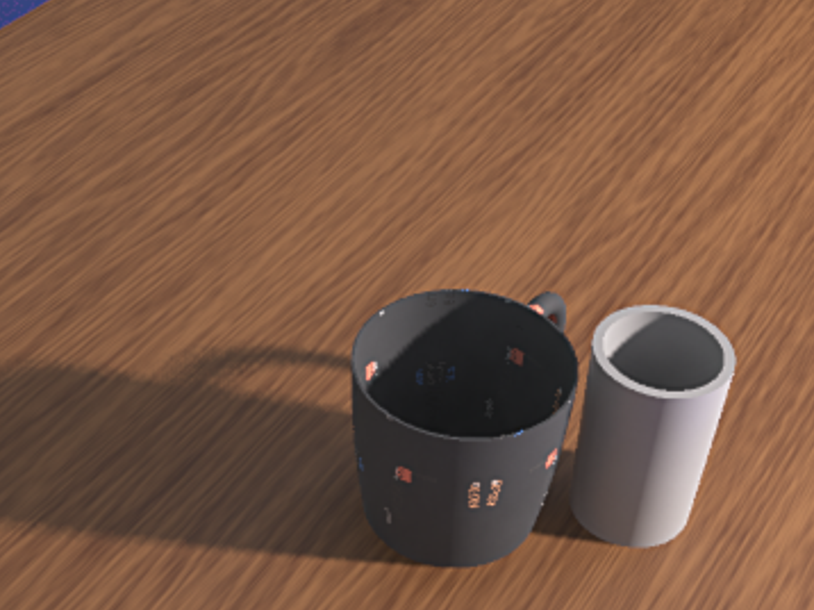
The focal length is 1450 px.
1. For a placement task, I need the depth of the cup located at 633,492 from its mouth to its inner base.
0.086 m.
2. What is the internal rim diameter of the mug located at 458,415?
0.088 m.
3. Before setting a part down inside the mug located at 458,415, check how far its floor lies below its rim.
0.076 m.
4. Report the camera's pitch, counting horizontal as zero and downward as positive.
39 deg.
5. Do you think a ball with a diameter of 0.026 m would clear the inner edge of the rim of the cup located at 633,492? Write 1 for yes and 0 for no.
1
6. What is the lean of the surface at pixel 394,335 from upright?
2 deg.
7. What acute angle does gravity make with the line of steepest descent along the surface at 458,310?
2 deg.
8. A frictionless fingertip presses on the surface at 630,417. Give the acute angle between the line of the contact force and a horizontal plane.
1 deg.
